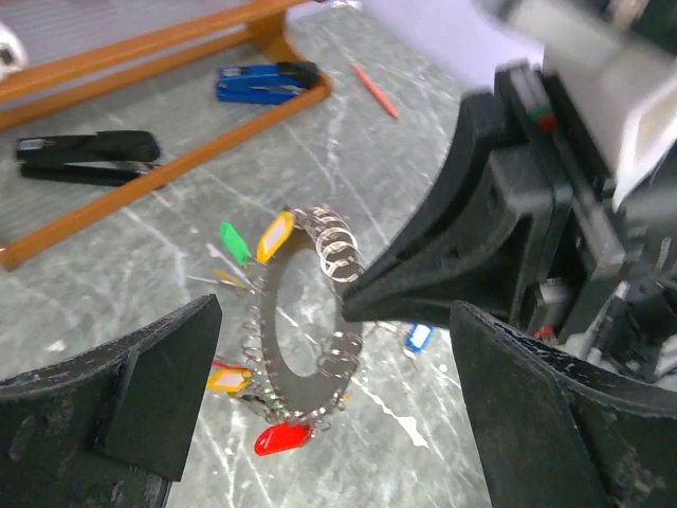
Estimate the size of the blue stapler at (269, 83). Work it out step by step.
True size ~ 15.2 cm
Opposite edges: (215, 88), (318, 80)
Apparent size = sqrt((318 - 215)**2 + (88 - 80)**2) = 103 px
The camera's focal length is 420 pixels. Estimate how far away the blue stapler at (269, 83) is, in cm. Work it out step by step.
Distance = focal length * true size / apparent size = 420 * 15.2 / 103 = 62.0 cm
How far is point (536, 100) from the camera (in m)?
0.128
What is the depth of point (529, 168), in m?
0.118
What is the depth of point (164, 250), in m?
0.467
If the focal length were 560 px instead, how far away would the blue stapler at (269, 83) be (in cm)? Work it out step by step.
Distance = focal length * true size / apparent size = 560 * 15.2 / 103 = 82.6 cm
